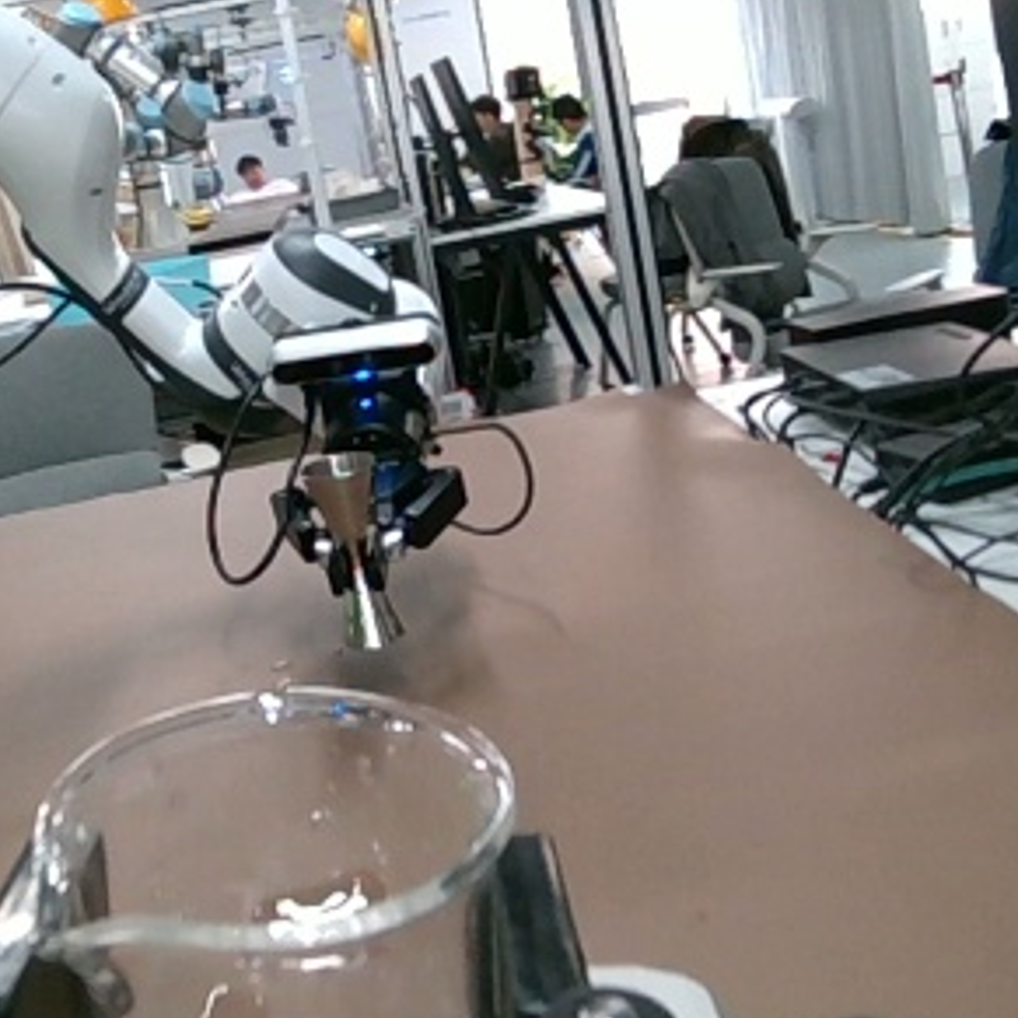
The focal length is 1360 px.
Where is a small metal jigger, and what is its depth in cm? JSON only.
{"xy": [341, 481], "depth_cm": 87.7}
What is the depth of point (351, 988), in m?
0.127
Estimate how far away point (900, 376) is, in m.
1.265
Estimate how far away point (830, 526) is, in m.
1.031
